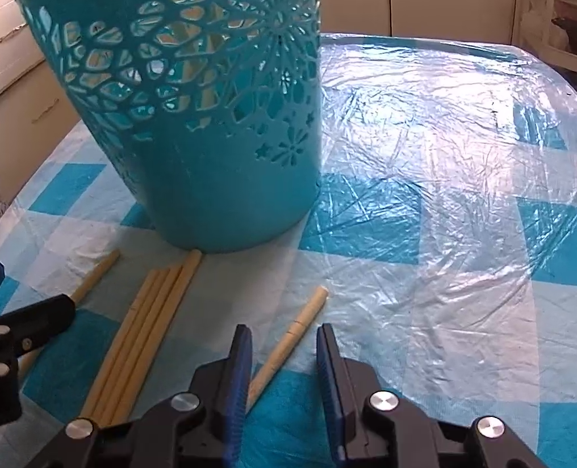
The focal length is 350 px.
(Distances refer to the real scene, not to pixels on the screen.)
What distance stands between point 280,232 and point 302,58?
8.3cm

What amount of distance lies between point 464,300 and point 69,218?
0.779 feet

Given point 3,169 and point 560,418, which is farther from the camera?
point 3,169

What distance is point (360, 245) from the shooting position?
6.20 inches

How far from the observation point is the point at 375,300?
138 mm

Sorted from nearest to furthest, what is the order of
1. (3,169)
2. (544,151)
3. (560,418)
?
(560,418), (544,151), (3,169)

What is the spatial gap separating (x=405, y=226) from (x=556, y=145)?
0.478 feet

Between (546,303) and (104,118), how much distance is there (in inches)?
7.51

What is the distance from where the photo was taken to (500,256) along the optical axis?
141 millimetres

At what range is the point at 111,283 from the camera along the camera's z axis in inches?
6.41

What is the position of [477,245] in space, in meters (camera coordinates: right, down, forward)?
(0.088, 0.005, 0.146)

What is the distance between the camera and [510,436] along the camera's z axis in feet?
0.191

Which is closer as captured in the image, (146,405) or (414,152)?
(146,405)

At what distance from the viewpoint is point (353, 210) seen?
0.172 metres

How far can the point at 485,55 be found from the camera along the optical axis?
28.0 centimetres

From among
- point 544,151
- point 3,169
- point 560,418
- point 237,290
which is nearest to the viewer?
point 560,418

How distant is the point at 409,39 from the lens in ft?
1.034

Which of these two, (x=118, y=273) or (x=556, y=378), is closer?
(x=556, y=378)

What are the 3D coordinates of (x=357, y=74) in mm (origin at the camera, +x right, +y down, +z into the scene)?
(59, -137, 273)

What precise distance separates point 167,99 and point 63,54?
0.041 meters

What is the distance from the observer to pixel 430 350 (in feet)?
0.390

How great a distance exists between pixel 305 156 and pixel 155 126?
6.8 cm

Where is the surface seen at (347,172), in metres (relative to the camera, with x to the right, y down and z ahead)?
(0.033, -0.035, 0.193)
